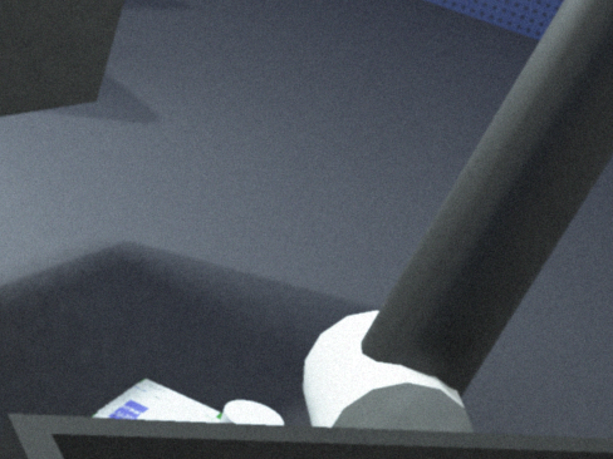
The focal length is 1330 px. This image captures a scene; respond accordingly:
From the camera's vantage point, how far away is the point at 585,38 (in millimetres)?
716

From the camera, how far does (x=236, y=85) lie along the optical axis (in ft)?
6.86

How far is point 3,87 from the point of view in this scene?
1.13 meters

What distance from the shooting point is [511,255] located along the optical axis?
29.38 inches

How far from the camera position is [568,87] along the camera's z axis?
721 millimetres

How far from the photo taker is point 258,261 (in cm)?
139.1

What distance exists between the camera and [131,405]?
880 millimetres

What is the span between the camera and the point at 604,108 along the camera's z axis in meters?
0.72

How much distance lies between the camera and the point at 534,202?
28.97 inches
